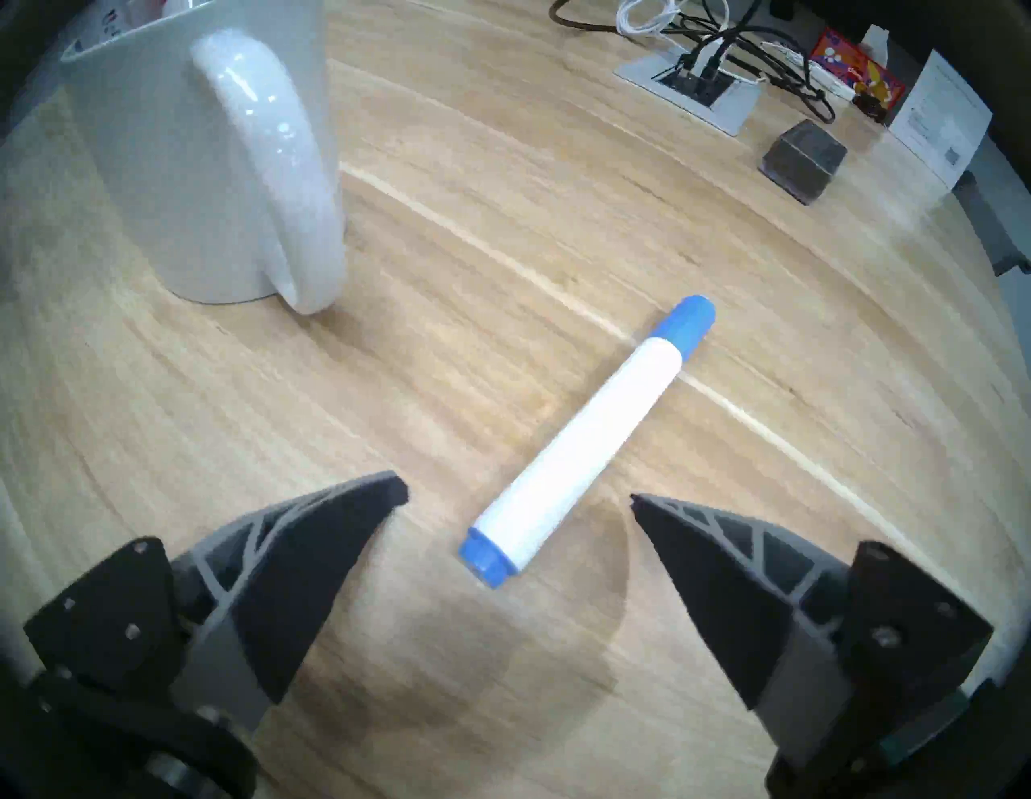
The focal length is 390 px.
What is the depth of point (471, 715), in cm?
9.0
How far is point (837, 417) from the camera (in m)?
0.162
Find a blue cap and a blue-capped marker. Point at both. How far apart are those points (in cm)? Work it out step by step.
Blue cap: at (692, 317), depth ≈ 14.8 cm
Blue-capped marker: at (510, 531), depth ≈ 9.8 cm
Difference across the image ≈ 9.6 cm
Depth difference = 14.8 − 9.8 = 5.0 cm
Total distance = √(difference across the image² + depth difference²) = √(9.6² + 5.0²) = 10.8 cm
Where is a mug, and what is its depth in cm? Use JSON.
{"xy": [202, 109], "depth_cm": 7.1}
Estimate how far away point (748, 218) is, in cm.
22.5
